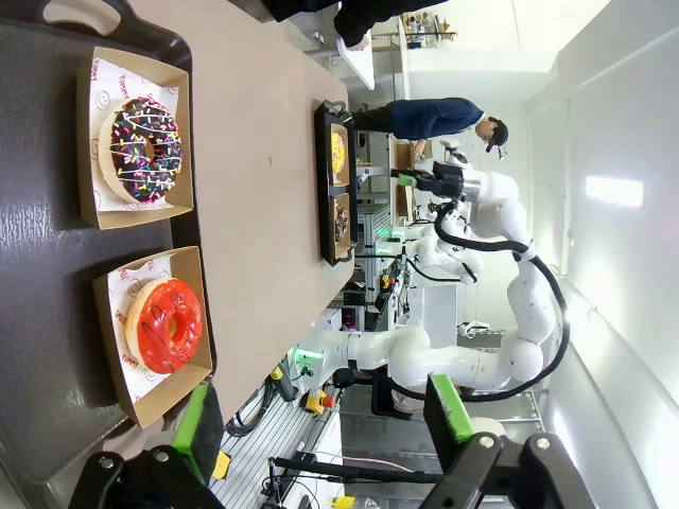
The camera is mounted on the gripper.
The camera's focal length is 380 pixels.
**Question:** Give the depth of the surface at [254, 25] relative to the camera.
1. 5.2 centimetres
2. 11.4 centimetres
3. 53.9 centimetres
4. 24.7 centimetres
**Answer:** 3

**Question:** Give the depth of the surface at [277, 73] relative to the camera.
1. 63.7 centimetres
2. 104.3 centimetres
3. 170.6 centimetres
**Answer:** 1

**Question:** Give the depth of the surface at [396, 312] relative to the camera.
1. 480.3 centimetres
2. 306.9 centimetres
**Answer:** 2

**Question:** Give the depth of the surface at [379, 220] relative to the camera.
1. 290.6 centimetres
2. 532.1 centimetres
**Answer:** 1

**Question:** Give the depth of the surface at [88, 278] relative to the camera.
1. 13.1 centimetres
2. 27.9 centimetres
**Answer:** 2

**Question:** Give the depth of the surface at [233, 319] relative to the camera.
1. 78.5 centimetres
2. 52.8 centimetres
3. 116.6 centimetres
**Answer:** 2

